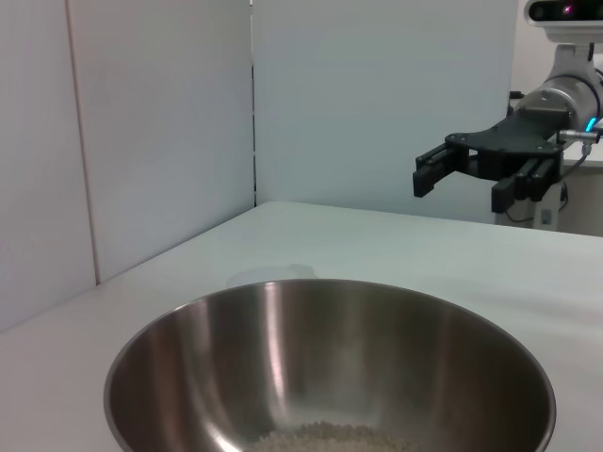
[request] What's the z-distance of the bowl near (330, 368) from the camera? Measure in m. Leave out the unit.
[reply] 0.395
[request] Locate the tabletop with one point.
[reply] (528, 265)
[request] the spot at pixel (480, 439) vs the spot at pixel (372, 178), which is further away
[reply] spot at pixel (372, 178)
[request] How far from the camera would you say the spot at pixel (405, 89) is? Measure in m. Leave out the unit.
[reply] 0.871
